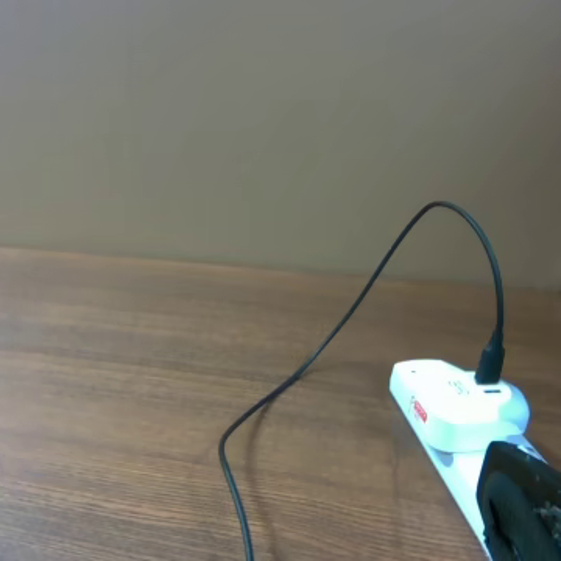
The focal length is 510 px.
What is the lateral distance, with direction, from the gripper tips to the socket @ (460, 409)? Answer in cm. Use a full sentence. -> To line the gripper up with the socket @ (460, 409), it needs to move 13.6 centimetres to the right.
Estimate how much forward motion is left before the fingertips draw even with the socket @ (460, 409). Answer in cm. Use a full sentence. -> The approach depth from the fingertips to the socket @ (460, 409) is about 17.8 centimetres.
